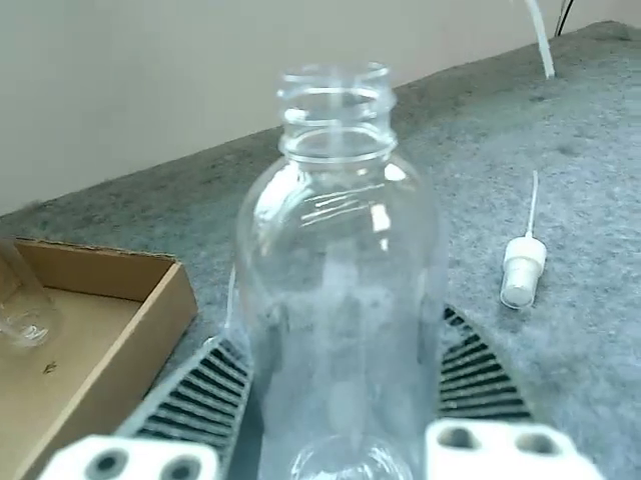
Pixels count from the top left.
Say which is nearer to the lens: pixel (85, 427) or pixel (509, 240).

pixel (85, 427)

Say which is nearer to the lens: pixel (427, 111) or pixel (599, 408).

pixel (599, 408)

Say which is nearer to the lens: pixel (29, 316) or pixel (562, 168).

pixel (29, 316)

Could you estimate how far pixel (58, 259) is from the camera? [mm] Digits only.

302

How far would I have to move to get from pixel (29, 316) to pixel (599, 408) in a straight line? [mm] Digits only.

330

